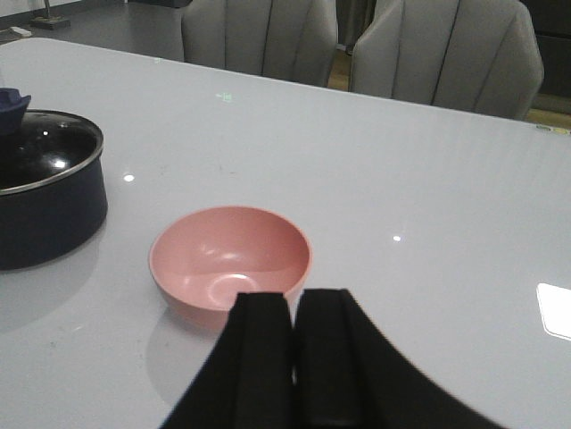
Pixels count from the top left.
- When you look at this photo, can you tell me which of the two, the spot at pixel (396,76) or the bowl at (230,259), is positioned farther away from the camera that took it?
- the spot at pixel (396,76)
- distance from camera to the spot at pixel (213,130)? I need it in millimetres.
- 703 millimetres
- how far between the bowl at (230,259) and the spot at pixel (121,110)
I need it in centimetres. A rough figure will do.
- 44 centimetres
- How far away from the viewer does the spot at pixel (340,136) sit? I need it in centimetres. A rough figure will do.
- 72 centimetres
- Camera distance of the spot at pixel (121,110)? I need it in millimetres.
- 740 millimetres
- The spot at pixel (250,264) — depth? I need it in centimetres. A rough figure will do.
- 42 centimetres
